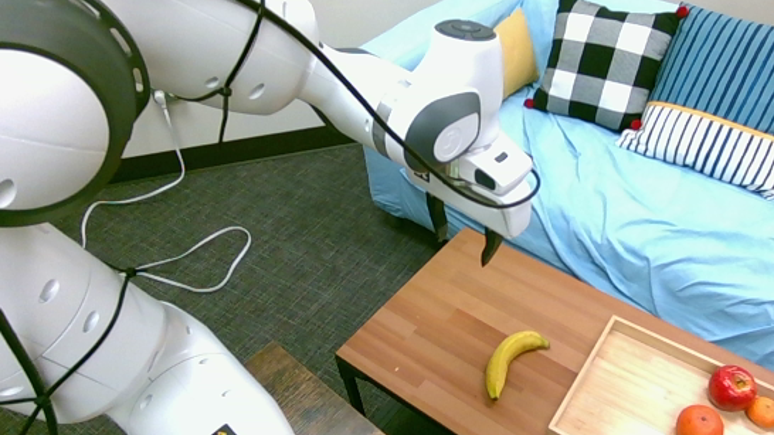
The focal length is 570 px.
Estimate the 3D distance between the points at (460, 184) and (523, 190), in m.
0.096
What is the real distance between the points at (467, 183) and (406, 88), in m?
0.194
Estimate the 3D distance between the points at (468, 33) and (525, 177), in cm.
19.7
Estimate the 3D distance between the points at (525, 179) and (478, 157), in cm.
7.2
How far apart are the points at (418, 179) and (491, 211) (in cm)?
13.5
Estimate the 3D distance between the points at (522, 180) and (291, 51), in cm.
39.7
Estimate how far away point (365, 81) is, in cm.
63.3
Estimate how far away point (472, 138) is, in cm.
64.5
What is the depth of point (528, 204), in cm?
75.3
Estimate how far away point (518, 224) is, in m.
0.755
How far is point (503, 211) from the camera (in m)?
0.755
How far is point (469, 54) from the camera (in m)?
0.616
